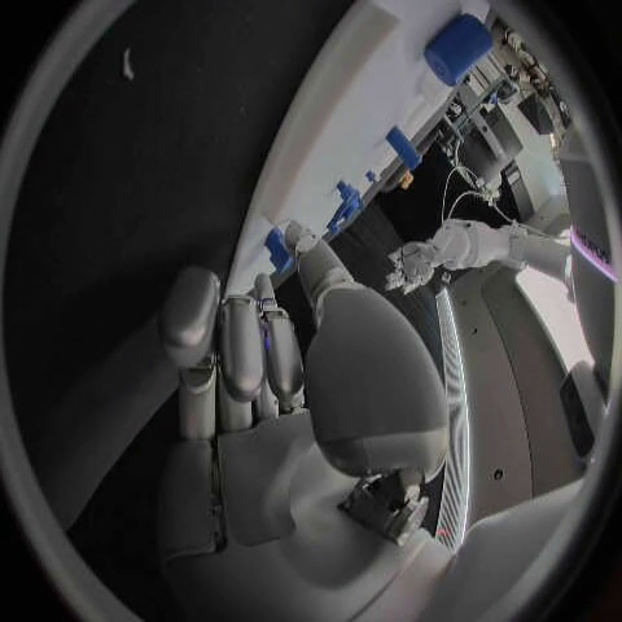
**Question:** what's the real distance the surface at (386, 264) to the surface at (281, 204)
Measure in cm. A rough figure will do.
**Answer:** Approx. 181 centimetres

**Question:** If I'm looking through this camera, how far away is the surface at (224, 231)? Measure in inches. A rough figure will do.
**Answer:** Approx. 4 inches

